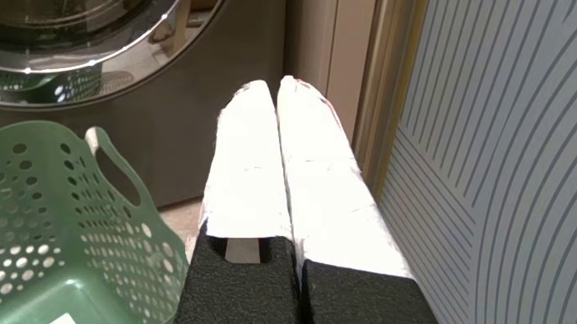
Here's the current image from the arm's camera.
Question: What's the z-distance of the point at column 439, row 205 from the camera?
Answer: 48.6 centimeters

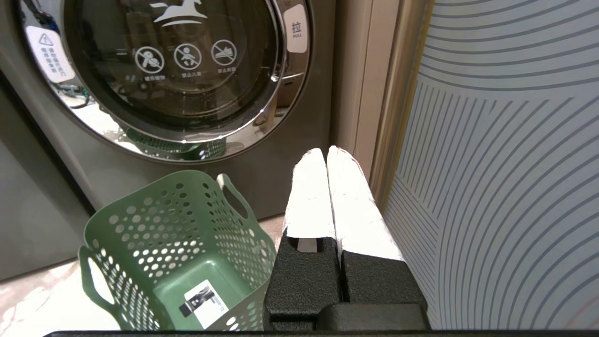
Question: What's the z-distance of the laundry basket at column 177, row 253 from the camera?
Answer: 81.4 centimeters

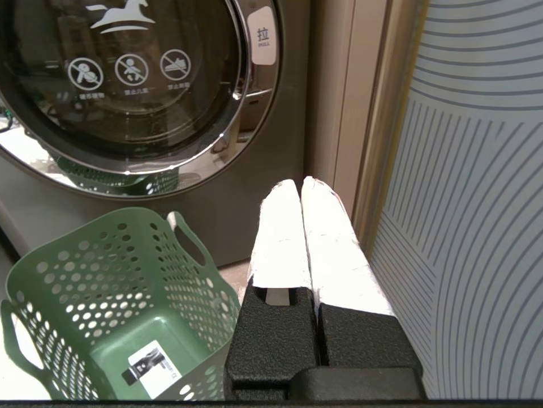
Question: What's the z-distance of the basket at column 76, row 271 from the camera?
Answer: 70.2 centimeters

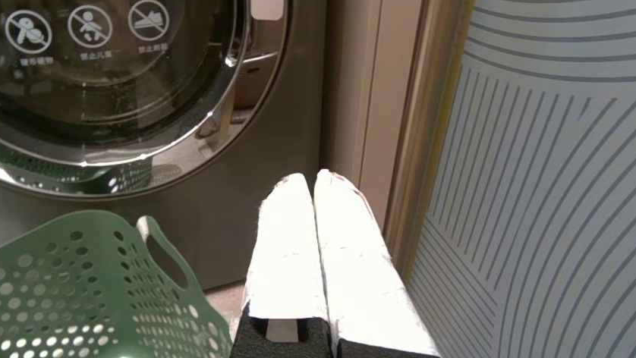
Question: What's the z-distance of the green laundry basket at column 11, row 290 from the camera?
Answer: 65.0 centimeters

